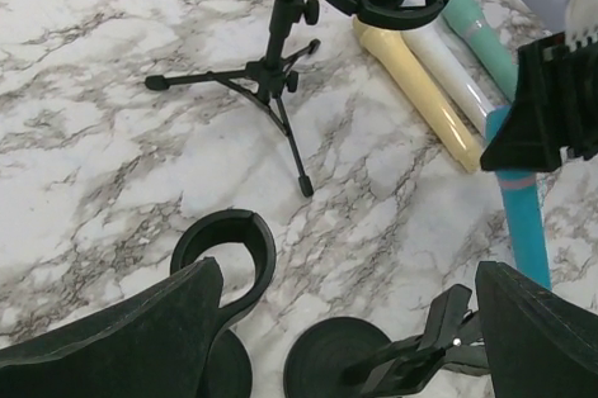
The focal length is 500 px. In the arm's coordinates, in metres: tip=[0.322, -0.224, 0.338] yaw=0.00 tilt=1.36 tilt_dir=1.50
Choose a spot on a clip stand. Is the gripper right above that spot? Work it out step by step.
Clip stand: pixel (348, 377)
Spot straight below the gripper: (246, 396)
Gap right in the picture ≈ 0.083 m
Gap up in the picture ≈ 0.017 m
Picture right, in the arm's axes = (cos(yaw), sin(yaw)) = (cos(0.00), sin(0.00)) = (1.000, 0.000)
Picture up, in the arm's axes = (-sin(yaw), cos(yaw)) = (0.000, 1.000)
Move = gap right × picture right + gap up × picture up = 0.083 × (1.000, 0.000) + 0.017 × (0.000, 1.000) = (0.083, 0.017) m
New position = tip + move = (0.322, -0.224) + (0.083, 0.017) = (0.405, -0.207) m
Distance to move = √(0.083² + 0.017²) = 0.085 m
Lined up (within 0.02 m)? 0.085 ≥ 0.02, so no
